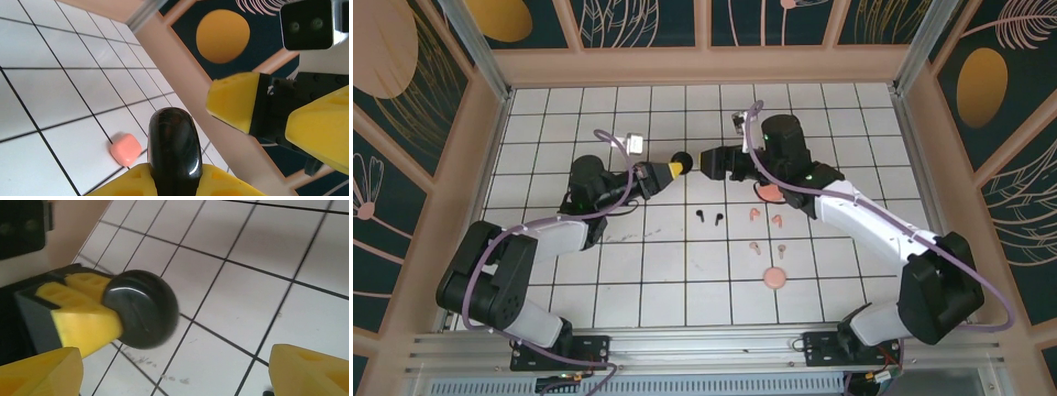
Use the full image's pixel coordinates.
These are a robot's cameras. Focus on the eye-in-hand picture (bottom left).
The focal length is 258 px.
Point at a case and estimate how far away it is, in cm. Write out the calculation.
Pixel: (145, 307)
Endpoints: (126, 271), (159, 345)
Span in pixels = sqrt((159 - 126)**2 + (345 - 271)**2) = 81 px
Real span ~ 4.5 cm
Distance = focal length * real span / span in pixels = 258 * 4.5 / 81 = 14.3 cm
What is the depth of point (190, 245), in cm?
43.1
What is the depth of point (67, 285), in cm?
18.3
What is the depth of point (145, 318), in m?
0.141
